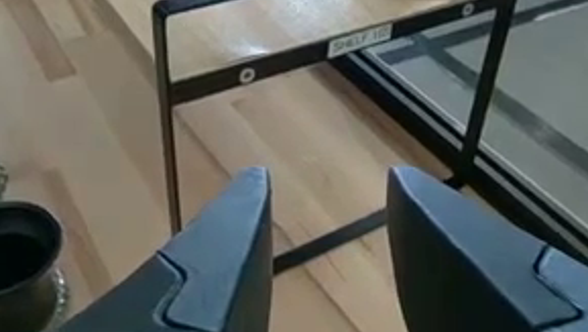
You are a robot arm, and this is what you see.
Question: Is the spot at pixel (371, 5) farther from the camera than the spot at pixel (243, 298), or is it the other way around? Return JSON.
Answer: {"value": "spot at pixel (371, 5)"}

Question: For this image, determine the depth of the spot at pixel (228, 163). I need it in m. Round it. Return JSON.
Answer: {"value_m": 0.44}

Question: the depth at the spot at pixel (584, 53)? I need it in m. Round it. Return JSON.
Answer: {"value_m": 2.18}

Question: What is the depth value of the spot at pixel (277, 82)? I need it in m. Round it. Return JSON.
Answer: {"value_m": 0.51}

Question: If I'm looking through this camera, how far away is the spot at pixel (312, 178)? I need it in m. Round it. Return JSON.
Answer: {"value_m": 0.44}

Question: Guess how far the spot at pixel (340, 84) is from the lens. I need it in m. Round it. Return JSON.
Answer: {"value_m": 0.52}

Question: Any idea how far the spot at pixel (584, 53) is from the spot at pixel (340, 84)? I need it in m. Round it. Return JSON.
Answer: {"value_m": 1.93}

Question: The spot at pixel (243, 298) from the spot at pixel (277, 82), distance? I need it in m. Round it. Return JSON.
Answer: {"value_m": 0.45}

